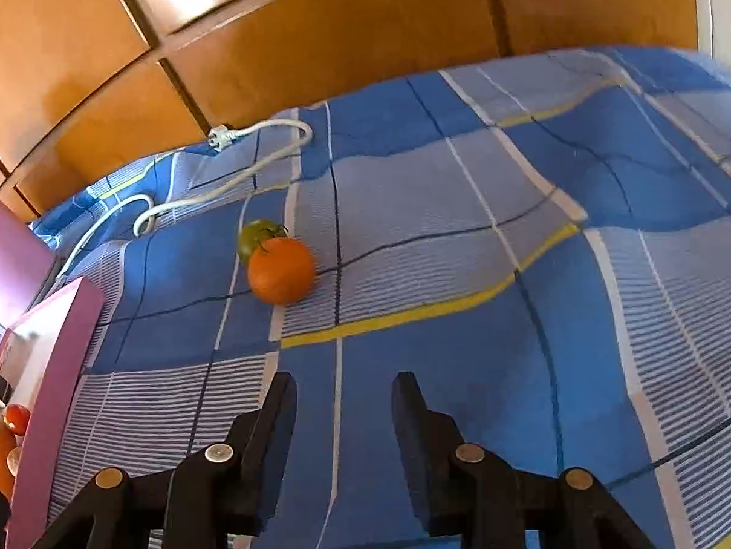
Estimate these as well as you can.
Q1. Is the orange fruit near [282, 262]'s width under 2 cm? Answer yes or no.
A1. no

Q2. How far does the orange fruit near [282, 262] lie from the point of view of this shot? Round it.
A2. around 20 cm

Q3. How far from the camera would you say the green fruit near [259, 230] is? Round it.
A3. around 23 cm

